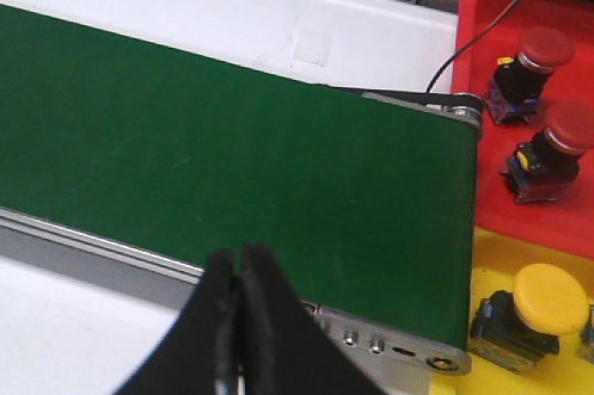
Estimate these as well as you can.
### If the items were numbered upward starting from the bottom of the picture, which of the red button at 575,125 or the yellow button at 551,301 gets the smaller number?
The yellow button.

### In a 1x2 grid whose cells are indexed by decreasing x, which cell contains the yellow button at 551,301, column 0 or column 1?
Column 0.

### If this image is rotated 90 degrees counterclockwise, would the yellow button at 551,301 end up above or below the gripper?
Above.

